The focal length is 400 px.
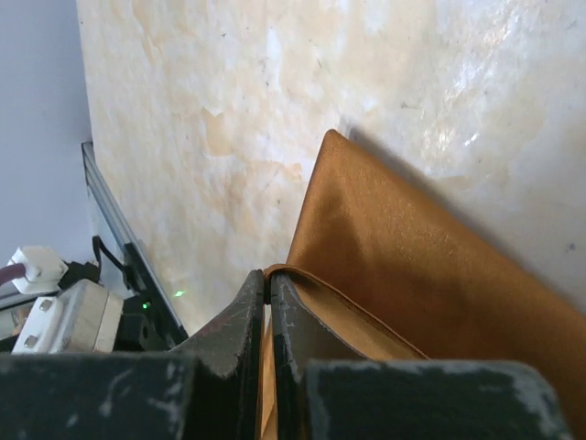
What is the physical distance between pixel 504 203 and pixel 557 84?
1.27 inches

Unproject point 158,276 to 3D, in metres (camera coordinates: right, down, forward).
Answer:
(-0.150, 0.063, 0.437)

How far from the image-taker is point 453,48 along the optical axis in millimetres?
112

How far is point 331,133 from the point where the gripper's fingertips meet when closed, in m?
0.059

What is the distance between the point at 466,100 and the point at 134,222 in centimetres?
42.8

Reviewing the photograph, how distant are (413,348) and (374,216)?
4.9 centimetres

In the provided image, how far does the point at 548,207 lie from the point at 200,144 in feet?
0.680

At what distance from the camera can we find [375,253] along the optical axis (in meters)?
0.146

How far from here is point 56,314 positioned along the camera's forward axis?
17.4cm

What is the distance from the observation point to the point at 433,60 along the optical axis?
0.118m

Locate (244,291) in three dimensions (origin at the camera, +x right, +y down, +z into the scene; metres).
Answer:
(-0.014, 0.021, 0.118)

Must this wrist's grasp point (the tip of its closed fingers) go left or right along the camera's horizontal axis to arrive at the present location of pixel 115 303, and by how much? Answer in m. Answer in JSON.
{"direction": "left", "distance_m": 0.079}

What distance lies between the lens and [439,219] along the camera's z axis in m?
0.125

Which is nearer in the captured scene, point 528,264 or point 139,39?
point 528,264

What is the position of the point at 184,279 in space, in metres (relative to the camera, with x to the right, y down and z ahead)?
(-0.101, 0.055, 0.365)

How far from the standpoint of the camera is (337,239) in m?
0.158

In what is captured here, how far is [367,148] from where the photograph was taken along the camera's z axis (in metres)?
0.146

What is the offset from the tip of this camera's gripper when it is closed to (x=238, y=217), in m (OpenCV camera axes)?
(-0.025, -0.023, 0.095)

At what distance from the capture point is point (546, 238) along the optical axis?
10.5 centimetres

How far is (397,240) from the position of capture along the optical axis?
0.137m

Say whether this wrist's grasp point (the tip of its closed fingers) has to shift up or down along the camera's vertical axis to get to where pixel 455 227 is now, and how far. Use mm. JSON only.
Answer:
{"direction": "up", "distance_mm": 19}

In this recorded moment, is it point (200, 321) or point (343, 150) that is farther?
point (200, 321)

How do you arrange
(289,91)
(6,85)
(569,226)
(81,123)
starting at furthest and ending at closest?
(81,123)
(6,85)
(289,91)
(569,226)

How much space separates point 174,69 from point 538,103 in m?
0.229

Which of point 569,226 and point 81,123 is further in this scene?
point 81,123

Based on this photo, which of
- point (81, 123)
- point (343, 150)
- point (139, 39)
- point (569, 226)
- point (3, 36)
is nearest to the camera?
point (569, 226)

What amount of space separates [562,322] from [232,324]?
0.277ft
